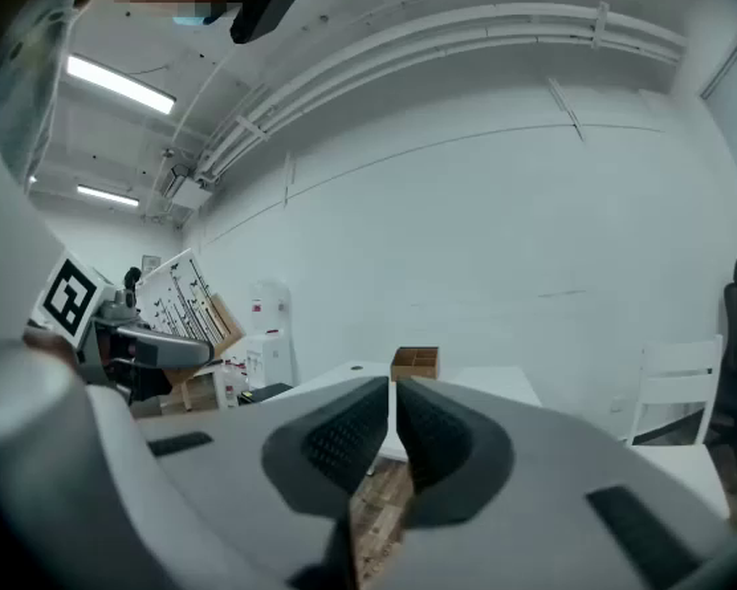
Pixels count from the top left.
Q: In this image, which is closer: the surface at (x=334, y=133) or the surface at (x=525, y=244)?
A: the surface at (x=525, y=244)
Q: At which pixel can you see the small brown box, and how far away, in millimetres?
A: (x=415, y=361), 831 millimeters
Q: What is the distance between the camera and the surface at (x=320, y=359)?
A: roughly 1549 millimeters
